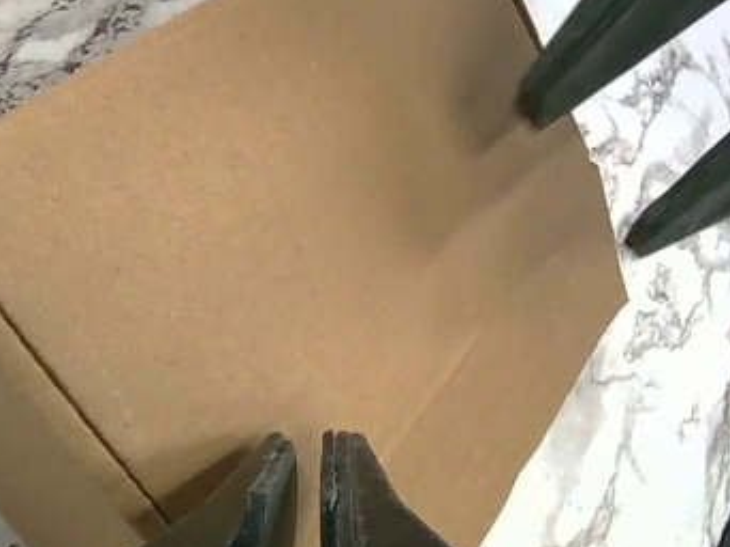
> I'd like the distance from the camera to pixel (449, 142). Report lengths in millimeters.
205
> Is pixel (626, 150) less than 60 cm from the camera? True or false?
true
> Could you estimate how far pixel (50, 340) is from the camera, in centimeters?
12.2
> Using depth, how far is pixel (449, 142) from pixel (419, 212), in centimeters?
2.4
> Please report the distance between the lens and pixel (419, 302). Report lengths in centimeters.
18.7
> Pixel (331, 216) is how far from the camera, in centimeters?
17.1
